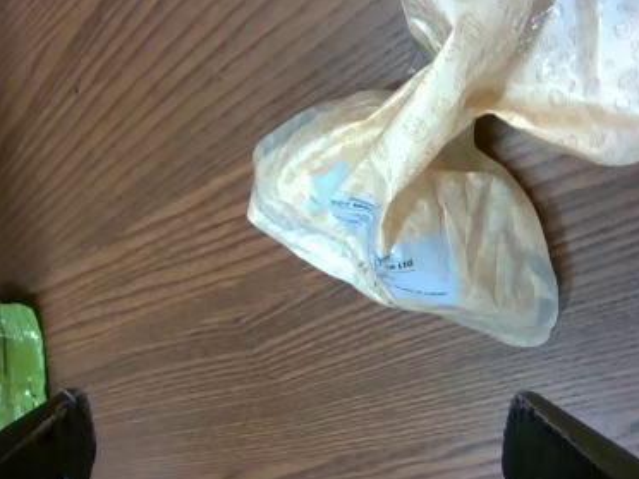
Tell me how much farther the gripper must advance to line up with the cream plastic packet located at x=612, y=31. 9.5 cm
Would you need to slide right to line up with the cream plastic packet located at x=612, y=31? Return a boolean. true
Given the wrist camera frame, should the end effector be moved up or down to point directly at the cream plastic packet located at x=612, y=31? up
